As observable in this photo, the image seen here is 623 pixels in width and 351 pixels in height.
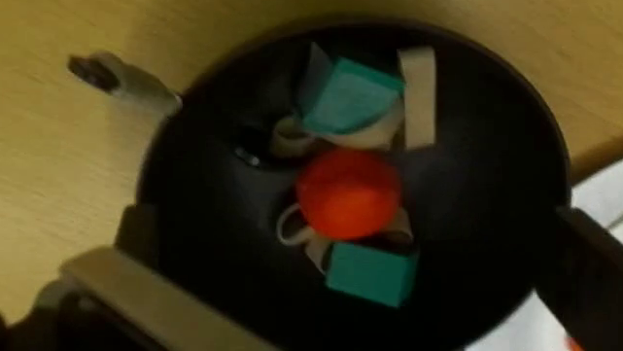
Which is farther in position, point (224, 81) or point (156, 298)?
point (224, 81)

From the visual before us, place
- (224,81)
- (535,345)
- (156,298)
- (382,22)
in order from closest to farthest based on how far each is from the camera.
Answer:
(156,298), (382,22), (224,81), (535,345)

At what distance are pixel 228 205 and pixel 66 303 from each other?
0.759 feet

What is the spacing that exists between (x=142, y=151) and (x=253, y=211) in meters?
0.06

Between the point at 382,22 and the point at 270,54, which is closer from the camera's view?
the point at 382,22

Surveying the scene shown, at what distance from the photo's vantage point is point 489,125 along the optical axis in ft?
1.06

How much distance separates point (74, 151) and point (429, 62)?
0.557ft

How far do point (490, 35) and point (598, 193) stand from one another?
0.309ft

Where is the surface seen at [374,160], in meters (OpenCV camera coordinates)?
(0.027, -0.007, 0.326)

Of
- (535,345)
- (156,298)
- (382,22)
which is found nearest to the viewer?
(156,298)

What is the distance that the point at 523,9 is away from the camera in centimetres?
32.0

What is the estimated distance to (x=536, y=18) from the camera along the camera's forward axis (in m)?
0.32

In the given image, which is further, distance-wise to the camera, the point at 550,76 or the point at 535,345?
the point at 535,345

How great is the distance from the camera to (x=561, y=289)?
163 mm

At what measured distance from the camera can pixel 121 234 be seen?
5.35 inches

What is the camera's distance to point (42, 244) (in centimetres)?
35.9

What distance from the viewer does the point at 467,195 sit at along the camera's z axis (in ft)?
1.14

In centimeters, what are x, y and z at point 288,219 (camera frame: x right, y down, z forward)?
(-1.2, 2.1, 34.5)

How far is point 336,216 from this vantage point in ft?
1.04

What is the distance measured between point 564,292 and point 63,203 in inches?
10.14

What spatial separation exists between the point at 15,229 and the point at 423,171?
0.678ft

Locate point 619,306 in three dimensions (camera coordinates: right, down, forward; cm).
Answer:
(5.6, 2.4, 14.3)

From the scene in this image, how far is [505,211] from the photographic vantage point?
33.0 cm
